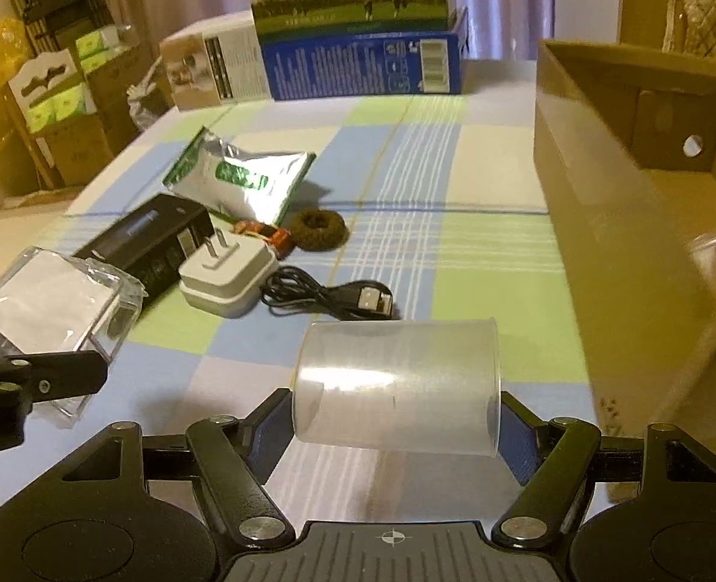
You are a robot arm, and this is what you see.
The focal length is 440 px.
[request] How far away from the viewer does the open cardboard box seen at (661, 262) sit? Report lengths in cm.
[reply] 12.9
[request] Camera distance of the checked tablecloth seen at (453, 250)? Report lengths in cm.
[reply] 33.0
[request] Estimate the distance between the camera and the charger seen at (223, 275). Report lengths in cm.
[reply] 30.4
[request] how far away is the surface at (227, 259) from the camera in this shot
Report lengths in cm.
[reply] 31.8
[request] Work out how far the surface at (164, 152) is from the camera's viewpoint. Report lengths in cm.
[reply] 56.3
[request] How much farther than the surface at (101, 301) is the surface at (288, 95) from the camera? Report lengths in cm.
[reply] 43.6
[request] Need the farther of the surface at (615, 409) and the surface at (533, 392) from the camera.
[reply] surface at (533, 392)
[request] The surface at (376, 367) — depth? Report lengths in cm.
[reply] 13.3
